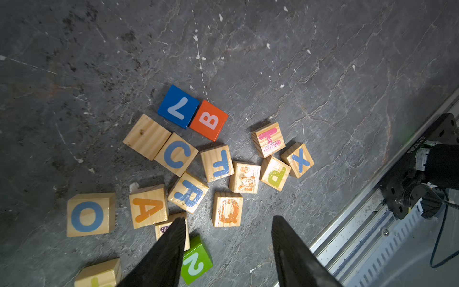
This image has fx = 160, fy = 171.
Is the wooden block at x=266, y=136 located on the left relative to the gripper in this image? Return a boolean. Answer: False
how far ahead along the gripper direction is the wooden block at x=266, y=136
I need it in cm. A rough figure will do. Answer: 10 cm
